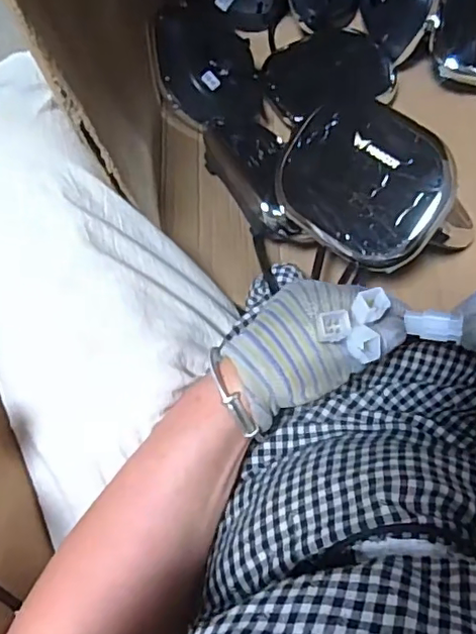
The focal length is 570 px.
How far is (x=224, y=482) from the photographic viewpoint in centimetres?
35.8

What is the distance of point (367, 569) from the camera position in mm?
241

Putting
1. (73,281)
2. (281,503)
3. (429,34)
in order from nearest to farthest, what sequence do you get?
(281,503)
(73,281)
(429,34)

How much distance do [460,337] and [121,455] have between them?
0.754ft

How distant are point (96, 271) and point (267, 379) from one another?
0.123 m

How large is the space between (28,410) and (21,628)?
0.416 feet

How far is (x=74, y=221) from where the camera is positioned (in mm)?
355

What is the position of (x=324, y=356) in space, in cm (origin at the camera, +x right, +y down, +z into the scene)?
(5.4, 2.5, 34.5)

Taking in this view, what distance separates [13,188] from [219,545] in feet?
0.798

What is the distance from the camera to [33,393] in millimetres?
377

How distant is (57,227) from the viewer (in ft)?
1.157

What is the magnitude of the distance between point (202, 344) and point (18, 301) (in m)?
0.117

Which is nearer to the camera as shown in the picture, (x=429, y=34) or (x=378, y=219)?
(x=378, y=219)

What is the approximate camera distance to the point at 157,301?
1.251 feet

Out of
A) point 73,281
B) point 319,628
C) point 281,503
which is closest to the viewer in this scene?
point 319,628

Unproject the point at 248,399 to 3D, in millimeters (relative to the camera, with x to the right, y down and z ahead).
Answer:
(7, 51, 349)

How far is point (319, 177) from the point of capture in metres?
0.465

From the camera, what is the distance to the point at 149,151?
487mm

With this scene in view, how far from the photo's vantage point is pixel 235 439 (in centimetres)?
35.6

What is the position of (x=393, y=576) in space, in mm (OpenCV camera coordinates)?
(67, 113, 235)

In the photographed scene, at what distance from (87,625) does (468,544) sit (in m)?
0.205

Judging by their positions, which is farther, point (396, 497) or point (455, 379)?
point (455, 379)
